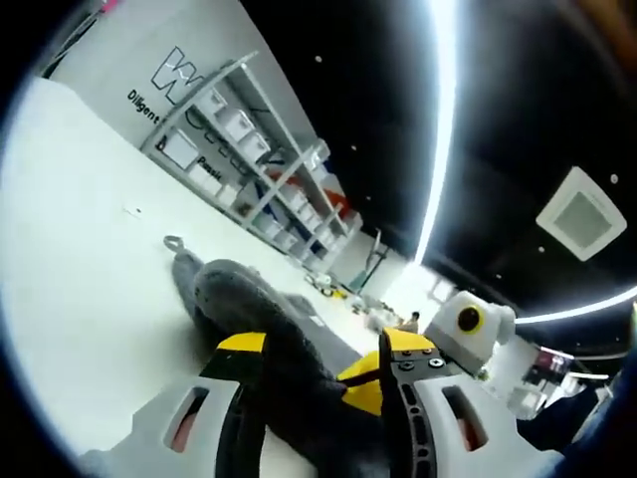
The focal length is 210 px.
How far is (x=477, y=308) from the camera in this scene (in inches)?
5.83

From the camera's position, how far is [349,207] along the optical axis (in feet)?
19.030

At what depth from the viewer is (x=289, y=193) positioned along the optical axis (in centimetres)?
310.4

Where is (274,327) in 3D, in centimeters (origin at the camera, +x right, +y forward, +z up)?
(-3.1, 12.4, -5.7)

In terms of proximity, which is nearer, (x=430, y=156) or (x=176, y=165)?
(x=176, y=165)

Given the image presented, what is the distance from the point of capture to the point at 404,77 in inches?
65.30

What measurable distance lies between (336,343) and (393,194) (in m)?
4.014

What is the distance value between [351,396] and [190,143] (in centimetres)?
235.5

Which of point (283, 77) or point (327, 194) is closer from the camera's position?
point (283, 77)

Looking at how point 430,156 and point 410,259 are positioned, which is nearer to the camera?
point 430,156

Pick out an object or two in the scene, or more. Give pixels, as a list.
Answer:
- grey towel [249, 299]
- white table [91, 249]

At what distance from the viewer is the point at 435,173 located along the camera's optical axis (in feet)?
7.517

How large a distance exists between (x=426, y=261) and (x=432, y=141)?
4183 millimetres

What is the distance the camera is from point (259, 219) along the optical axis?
3242 mm

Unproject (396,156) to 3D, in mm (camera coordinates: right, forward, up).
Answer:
(1157, 2982, 1261)

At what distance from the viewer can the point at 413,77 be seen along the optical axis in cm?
159.3

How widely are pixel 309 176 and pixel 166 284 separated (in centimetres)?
313.4

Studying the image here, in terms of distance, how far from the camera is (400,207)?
167.82 inches
